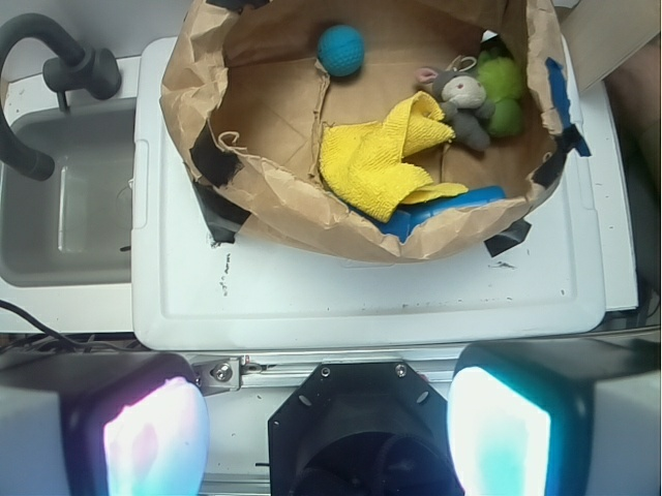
> Would a 0.08 metres slot accommodate the blue ball @ (339, 49) widthwise?
yes
> which is nearer, the grey sink @ (62, 196) or the paper bag @ (273, 196)
Reply in plain English.
In the depth comparison of the grey sink @ (62, 196) and the paper bag @ (273, 196), the closer one is the paper bag.
